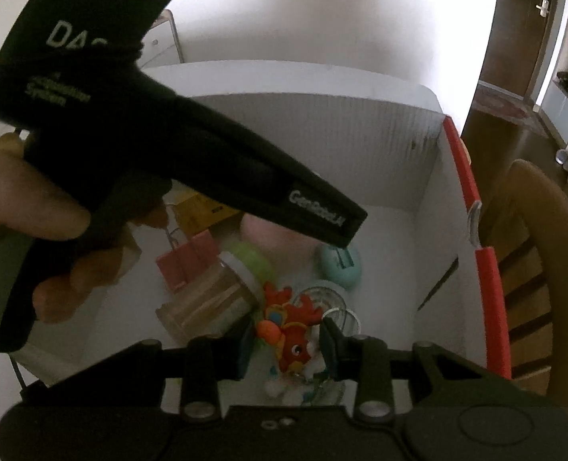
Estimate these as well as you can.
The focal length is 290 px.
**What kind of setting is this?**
Indoors, in a room

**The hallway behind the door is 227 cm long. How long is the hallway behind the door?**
The hallway behind the door is 227 cm long.

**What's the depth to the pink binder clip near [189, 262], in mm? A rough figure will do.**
209 mm

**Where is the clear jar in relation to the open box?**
The clear jar is inside the open box.

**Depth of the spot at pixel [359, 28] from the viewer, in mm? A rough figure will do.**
844 mm

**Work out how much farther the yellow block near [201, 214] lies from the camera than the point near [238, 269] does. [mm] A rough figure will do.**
45 mm

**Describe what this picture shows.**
A hand holds a black gripper over an open white box with red edging, with a small orange figure between the gripper's jaws and a jar, a clip and other small items in the box.

